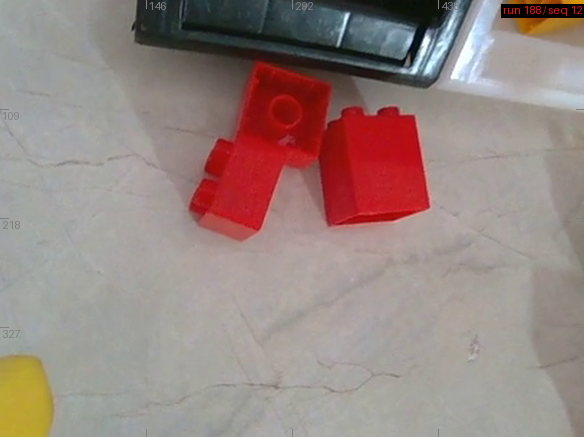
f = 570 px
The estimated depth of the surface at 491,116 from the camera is 26.9 cm.
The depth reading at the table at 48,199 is 20.6 cm.
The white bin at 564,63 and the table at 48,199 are 21.6 cm apart.
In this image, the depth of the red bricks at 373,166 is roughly 21.0 cm.
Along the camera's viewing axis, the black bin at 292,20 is 20.3 cm out.
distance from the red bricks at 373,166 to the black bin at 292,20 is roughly 6.2 cm
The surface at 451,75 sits 22.2 cm from the camera.
